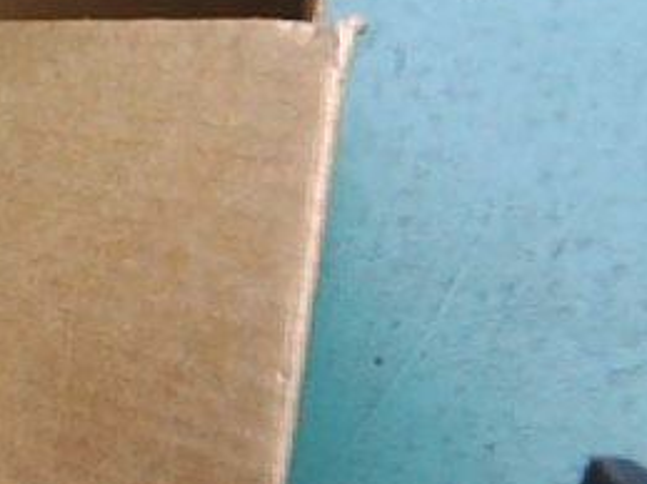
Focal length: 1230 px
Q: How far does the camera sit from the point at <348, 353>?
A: 290 millimeters
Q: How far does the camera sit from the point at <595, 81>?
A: 292 millimeters
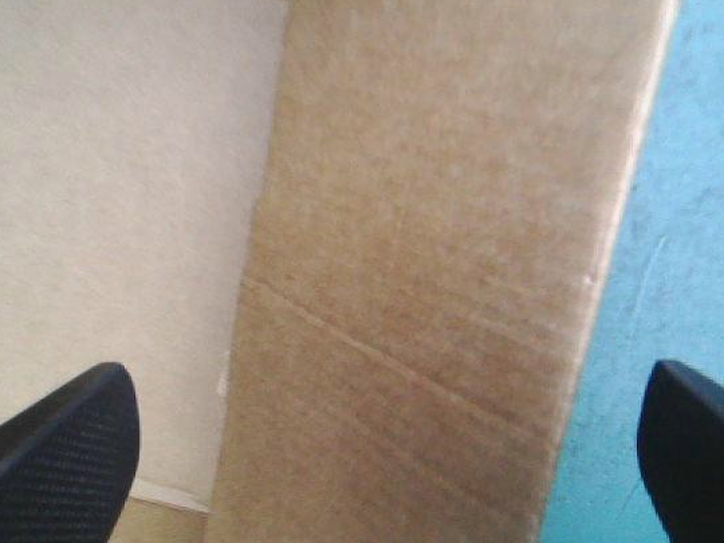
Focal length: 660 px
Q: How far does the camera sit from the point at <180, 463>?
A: 241 millimeters
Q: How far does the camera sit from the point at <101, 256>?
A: 235 millimeters
